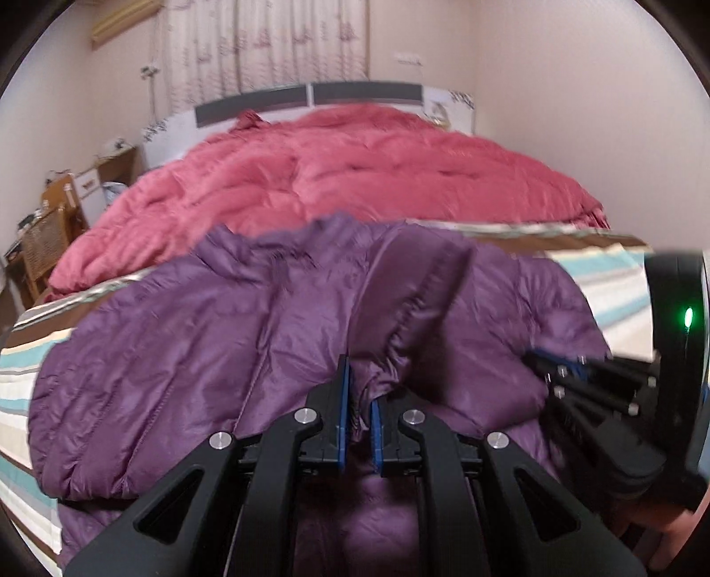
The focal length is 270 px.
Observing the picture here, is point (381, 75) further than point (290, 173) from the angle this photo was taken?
Yes

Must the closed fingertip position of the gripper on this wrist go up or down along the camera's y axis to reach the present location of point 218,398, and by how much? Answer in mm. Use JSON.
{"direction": "down", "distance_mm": 24}

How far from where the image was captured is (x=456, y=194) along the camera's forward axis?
542 mm

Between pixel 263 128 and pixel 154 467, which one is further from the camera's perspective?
pixel 263 128

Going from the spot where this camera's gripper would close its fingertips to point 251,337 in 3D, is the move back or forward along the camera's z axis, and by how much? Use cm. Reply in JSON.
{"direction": "forward", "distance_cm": 4.5}

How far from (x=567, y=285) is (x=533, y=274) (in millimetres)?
39

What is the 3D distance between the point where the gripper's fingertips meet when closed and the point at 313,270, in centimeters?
13.0

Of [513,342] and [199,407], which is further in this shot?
[513,342]

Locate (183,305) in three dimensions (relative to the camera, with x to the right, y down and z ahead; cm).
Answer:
(-14.6, 0.6, 19.9)

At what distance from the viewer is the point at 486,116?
178.6 cm

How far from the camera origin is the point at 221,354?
0.536 feet

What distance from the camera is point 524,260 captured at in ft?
0.752

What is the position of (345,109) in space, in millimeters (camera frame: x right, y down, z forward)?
(-69, -1289, 1548)

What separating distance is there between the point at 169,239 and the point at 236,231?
13.5 centimetres

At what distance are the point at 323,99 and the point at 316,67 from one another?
0.305 m

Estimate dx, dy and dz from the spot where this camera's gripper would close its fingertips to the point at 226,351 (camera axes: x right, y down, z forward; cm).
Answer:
(-8.6, 0.1, 3.5)

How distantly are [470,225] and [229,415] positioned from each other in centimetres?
35.9

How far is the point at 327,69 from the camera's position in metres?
1.559

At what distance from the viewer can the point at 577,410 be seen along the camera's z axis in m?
0.092

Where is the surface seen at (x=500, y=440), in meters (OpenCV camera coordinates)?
(0.042, 0.041, 0.062)

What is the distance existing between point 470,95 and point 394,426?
2.758m

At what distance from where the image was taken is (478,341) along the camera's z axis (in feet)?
0.551

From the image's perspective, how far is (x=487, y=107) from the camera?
1720 millimetres

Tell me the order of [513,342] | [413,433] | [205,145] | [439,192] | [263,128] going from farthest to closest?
[263,128] → [205,145] → [439,192] → [513,342] → [413,433]

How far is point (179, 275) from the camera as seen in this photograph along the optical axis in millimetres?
226

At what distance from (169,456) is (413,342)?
0.477 ft

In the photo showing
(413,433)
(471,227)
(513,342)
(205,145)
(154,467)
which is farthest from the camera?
(205,145)
